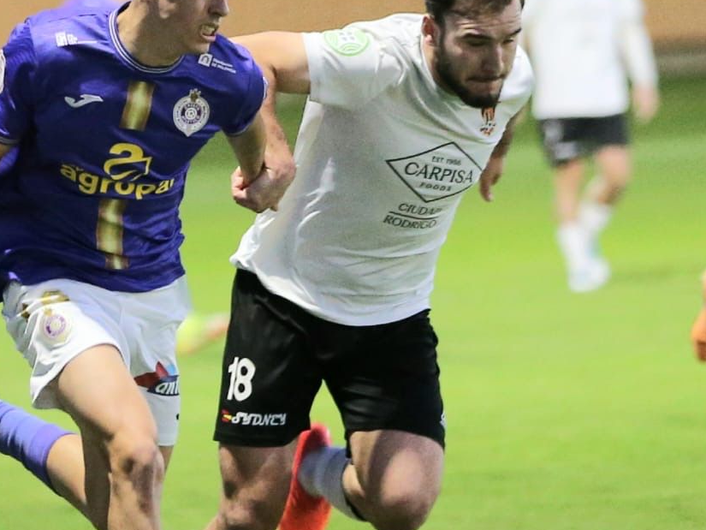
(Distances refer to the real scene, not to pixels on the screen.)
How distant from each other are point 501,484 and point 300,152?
245 inches

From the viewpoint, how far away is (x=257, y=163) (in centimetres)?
1182

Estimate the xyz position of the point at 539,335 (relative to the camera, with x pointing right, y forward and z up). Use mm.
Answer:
(1091, 27200, -410)

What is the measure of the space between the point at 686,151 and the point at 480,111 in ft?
132

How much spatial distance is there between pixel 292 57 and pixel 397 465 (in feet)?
4.25

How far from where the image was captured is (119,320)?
12.3m

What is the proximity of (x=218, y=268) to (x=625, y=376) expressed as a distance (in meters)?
11.2

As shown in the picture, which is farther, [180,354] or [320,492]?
[180,354]

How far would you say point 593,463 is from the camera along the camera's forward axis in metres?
19.6

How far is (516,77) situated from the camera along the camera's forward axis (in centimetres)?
1274

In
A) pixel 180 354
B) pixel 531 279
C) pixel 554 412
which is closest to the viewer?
pixel 554 412

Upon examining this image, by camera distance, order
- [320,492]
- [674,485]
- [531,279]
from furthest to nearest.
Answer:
[531,279] > [674,485] > [320,492]

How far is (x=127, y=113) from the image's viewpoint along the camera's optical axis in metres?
11.8

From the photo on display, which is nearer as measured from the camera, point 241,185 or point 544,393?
point 241,185

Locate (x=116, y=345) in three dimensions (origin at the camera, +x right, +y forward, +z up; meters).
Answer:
(-0.61, 12.01, -0.21)

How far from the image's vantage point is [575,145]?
32.1 meters

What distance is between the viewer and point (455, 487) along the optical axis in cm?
1901

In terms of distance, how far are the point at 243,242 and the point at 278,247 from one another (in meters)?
0.14

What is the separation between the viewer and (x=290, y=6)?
66.8m

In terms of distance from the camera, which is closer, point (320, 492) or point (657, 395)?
point (320, 492)

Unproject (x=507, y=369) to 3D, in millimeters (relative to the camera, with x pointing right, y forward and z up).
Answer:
(829, 24897, -559)

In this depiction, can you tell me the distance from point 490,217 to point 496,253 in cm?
524

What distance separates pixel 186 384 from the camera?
24.8 metres
